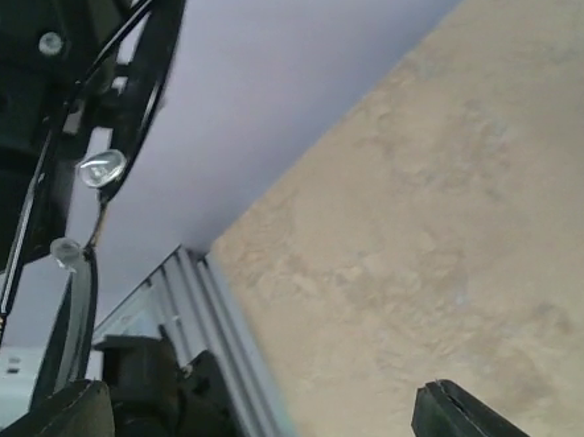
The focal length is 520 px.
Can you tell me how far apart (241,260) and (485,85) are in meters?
0.341

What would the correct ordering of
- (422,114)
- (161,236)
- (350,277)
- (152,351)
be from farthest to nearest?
(161,236) → (422,114) → (350,277) → (152,351)

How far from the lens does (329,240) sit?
0.568m

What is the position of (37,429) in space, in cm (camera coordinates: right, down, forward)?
(-3.6, 3.0, 7.0)

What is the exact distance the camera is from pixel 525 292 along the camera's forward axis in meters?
0.403

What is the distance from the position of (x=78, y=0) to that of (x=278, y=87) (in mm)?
562

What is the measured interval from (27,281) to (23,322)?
0.071m

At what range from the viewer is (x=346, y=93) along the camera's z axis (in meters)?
0.735

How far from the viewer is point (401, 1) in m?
0.699

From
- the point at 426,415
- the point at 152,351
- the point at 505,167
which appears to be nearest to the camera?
the point at 426,415

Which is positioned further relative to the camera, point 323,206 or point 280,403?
point 323,206

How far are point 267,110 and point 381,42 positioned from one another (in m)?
0.181

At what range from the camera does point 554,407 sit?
1.134 ft

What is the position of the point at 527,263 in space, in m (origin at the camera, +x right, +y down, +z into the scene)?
(0.184, 0.035, 0.415)

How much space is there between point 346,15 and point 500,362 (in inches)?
18.91

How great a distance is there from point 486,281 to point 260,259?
277 millimetres

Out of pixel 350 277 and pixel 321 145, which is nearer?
pixel 350 277

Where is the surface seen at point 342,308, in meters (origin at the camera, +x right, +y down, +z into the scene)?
(0.049, 0.087, 0.504)

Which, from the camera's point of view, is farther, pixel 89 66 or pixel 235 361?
pixel 235 361

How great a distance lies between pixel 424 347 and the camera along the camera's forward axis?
0.427 m

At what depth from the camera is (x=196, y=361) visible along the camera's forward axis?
576 millimetres

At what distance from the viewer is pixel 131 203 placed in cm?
69.8

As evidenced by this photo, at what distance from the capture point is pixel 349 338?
1.566 feet
